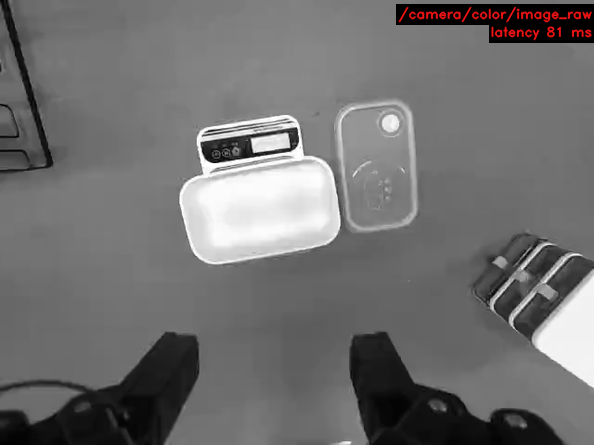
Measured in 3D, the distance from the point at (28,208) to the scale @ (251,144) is 36 centimeters.
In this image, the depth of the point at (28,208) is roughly 54 centimeters.
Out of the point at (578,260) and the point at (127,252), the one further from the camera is the point at (127,252).
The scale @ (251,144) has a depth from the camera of 51 centimeters.
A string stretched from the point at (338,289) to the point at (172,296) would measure 27 centimeters.
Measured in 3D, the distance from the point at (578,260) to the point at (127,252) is 64 centimeters.
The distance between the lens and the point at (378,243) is 57 centimeters.
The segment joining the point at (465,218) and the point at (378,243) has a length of 14 centimeters.
